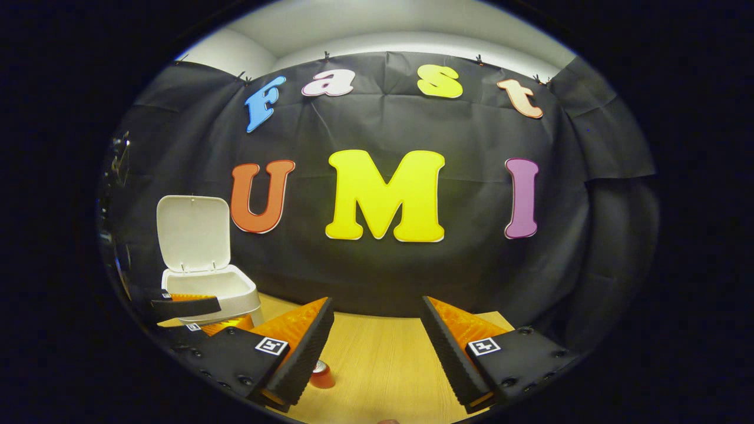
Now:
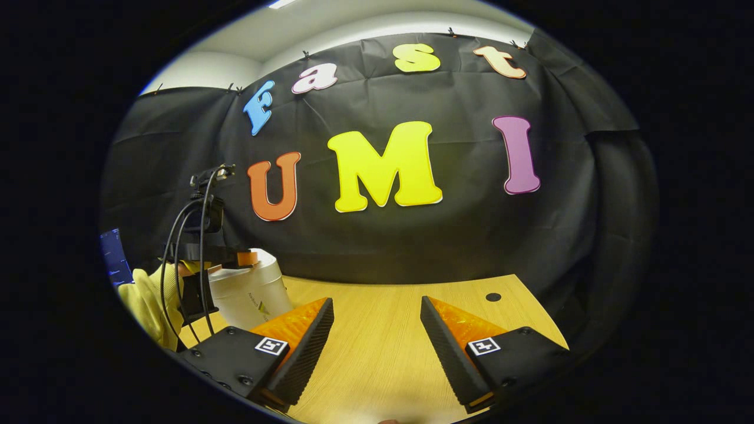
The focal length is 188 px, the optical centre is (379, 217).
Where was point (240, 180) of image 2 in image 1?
[222, 179]
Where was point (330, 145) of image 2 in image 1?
[331, 160]
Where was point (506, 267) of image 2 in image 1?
[490, 305]
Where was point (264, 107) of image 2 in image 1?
[267, 104]
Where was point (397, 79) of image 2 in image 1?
[416, 101]
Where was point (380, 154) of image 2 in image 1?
[386, 181]
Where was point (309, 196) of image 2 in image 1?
[296, 213]
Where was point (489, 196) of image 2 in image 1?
[489, 239]
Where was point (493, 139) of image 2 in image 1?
[502, 181]
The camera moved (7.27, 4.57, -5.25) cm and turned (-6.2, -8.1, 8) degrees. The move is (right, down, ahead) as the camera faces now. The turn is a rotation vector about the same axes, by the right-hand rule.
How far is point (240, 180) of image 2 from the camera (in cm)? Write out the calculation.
In image 1: (222, 179)
Lens distortion: too large to triangulate
Depth: about 79.7 cm
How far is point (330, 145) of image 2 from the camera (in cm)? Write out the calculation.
In image 1: (331, 160)
Lens distortion: too large to triangulate
Depth: about 65.1 cm
